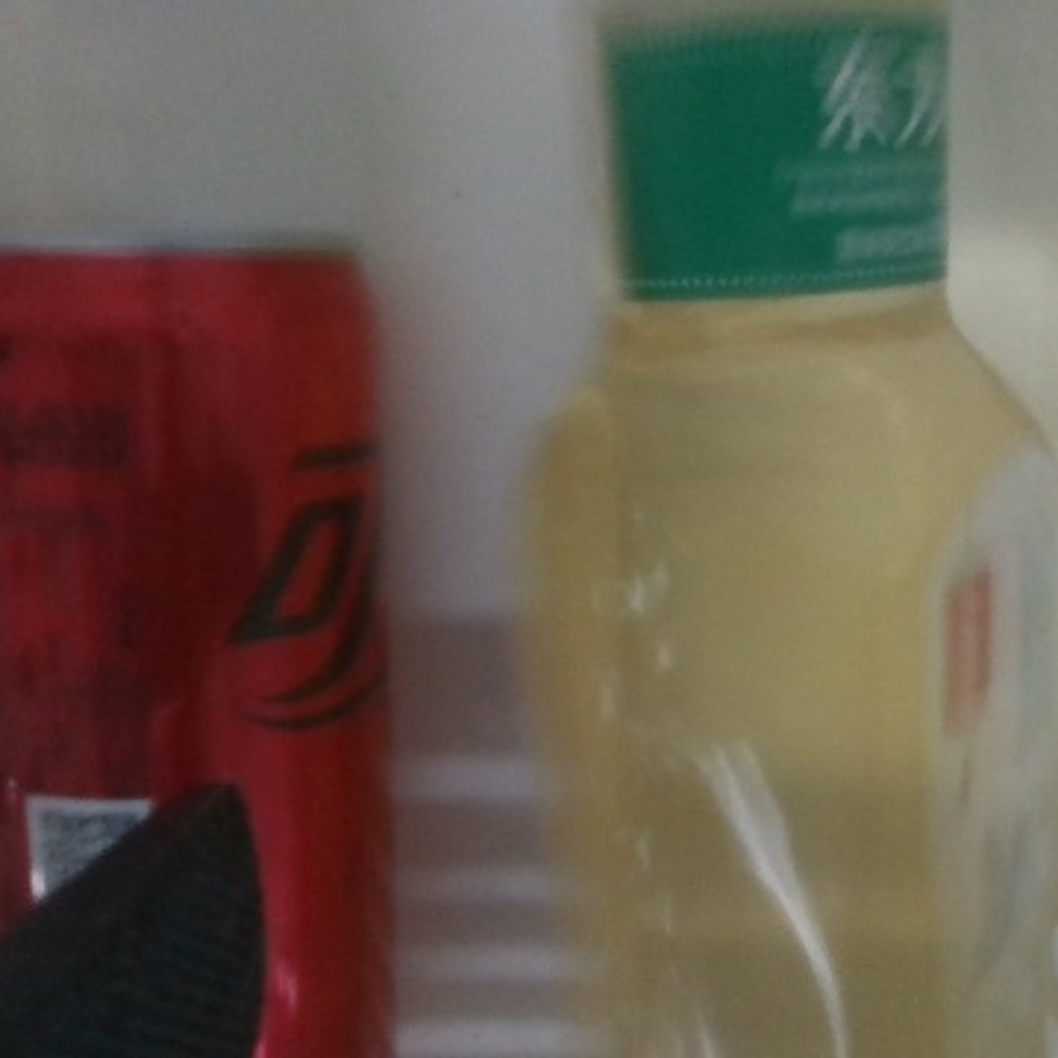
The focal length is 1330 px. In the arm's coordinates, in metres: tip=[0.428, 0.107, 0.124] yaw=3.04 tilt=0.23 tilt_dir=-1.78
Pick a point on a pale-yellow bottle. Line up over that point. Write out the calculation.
Pale-yellow bottle: pixel (797, 615)
Going straight down, the gripper lands at: (649, 647)
Offset right in the picture ~ 0.023 m
Offset up in the picture ~ 0.005 m
Picture right, in the arm's axes = (cos(yaw), sin(yaw)) = (cos(3.04), sin(3.04)) = (-0.995, 0.101)
Picture up, in the arm's axes = (-sin(yaw), cos(yaw)) = (-0.101, -0.995)
Move = offset right * picture right + offset up * picture up = 0.023 * (-0.995, 0.101) + 0.005 * (-0.101, -0.995) = (-0.023, -0.003) m
Target = tip + move = (0.428, 0.107) + (-0.023, -0.003) = (0.405, 0.104) m
Length of the move = sqrt((-0.023)**2 + (-0.003)**2) = 0.023 m
Lined up to begin with (within 0.02 m)? 0.023 >= 0.02, so no
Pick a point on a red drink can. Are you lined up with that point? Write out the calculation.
Red drink can: pixel (166, 559)
Going straight down, the gripper lands at: (649, 647)
Offset right in the picture ~ -0.066 m
Offset up in the picture ~ 0.020 m
Picture right, in the arm's axes = (cos(yaw), sin(yaw)) = (cos(3.04), sin(3.04)) = (-0.995, 0.101)
Picture up, in the arm's axes = (-sin(yaw), cos(yaw)) = (-0.101, -0.995)
Move = offset right * picture right + offset up * picture up = -0.066 * (-0.995, 0.101) + 0.020 * (-0.101, -0.995) = (0.064, -0.027) m
Target = tip + move = (0.428, 0.107) + (0.064, -0.027) = (0.492, 0.080) m
Length of the move = sqrt(0.064**2 + (-0.027)**2) = 0.069 m
Lined up (within 0.02 m)? 0.069 >= 0.02, so no
